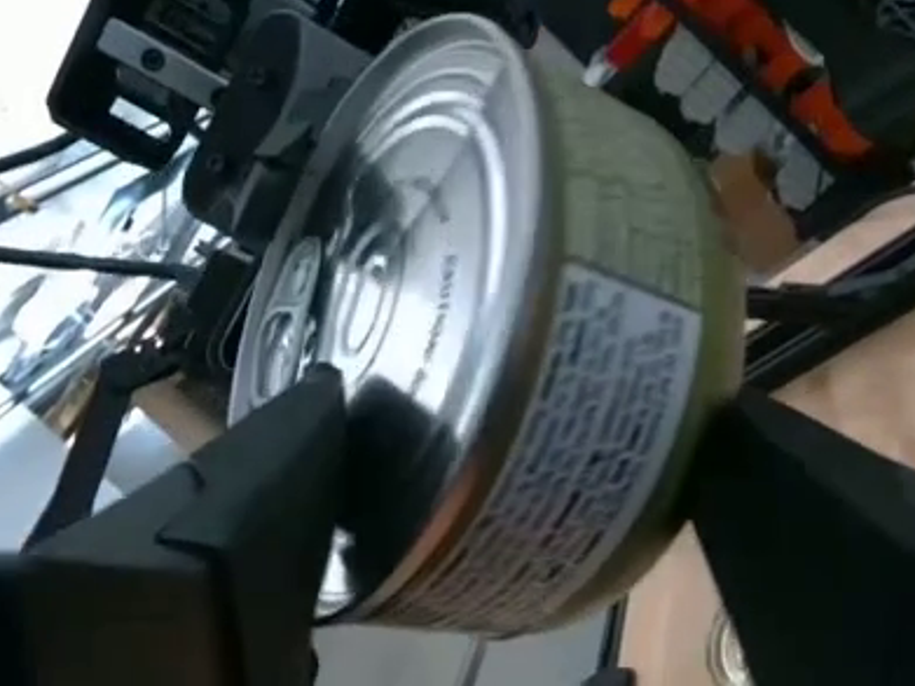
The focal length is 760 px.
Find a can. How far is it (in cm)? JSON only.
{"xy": [501, 272], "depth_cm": 8.5}
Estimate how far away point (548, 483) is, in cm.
8.6
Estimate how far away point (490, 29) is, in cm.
10.2
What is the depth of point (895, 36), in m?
0.464
